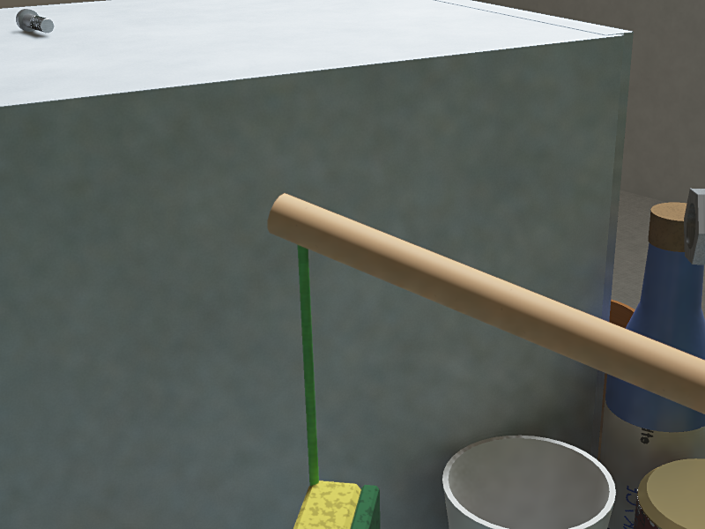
point [94, 352] depth (from camera):
16.5 inches.
distance camera to point [116, 57]:
18.2 inches.
point [691, 485] camera distance:
19.0 inches.
estimated depth of point [591, 439]:
22.9 inches.
